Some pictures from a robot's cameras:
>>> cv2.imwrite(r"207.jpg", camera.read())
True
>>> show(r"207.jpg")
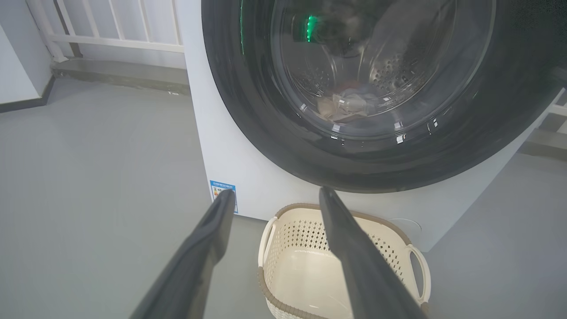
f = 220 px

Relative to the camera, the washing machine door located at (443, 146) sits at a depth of 337 mm.
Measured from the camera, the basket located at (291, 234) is 548 mm away.
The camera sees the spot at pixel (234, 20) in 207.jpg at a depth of 308 mm.
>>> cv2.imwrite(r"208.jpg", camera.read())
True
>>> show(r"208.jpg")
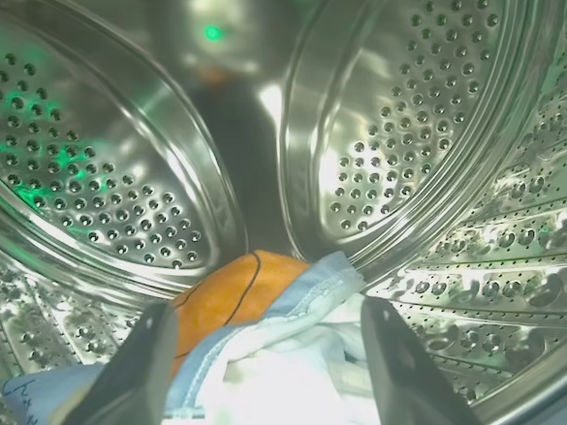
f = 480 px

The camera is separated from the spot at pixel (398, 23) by 382 mm.
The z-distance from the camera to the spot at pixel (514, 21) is 365 mm.
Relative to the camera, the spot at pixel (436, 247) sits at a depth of 406 mm.
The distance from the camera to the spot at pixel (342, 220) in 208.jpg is 431 mm.
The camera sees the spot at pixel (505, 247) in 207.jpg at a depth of 625 mm.
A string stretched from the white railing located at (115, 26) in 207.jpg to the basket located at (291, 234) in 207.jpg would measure 1508 mm.
